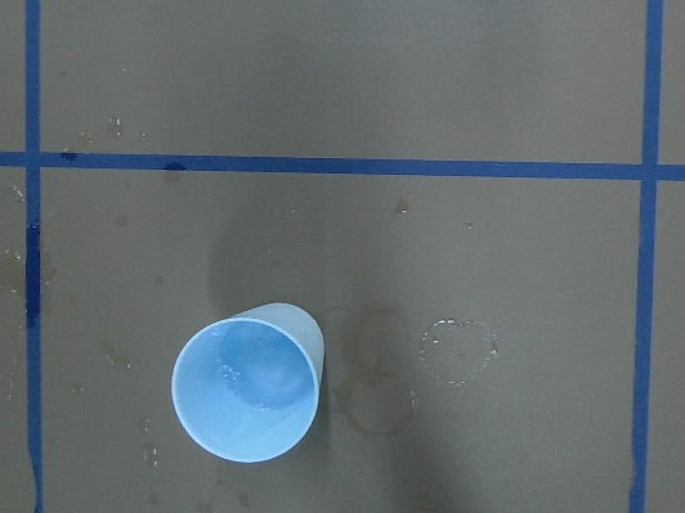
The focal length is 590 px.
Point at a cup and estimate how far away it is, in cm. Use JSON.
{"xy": [249, 372], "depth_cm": 38.1}
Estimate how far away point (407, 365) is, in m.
0.390
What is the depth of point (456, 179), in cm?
38.3
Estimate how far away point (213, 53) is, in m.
0.386
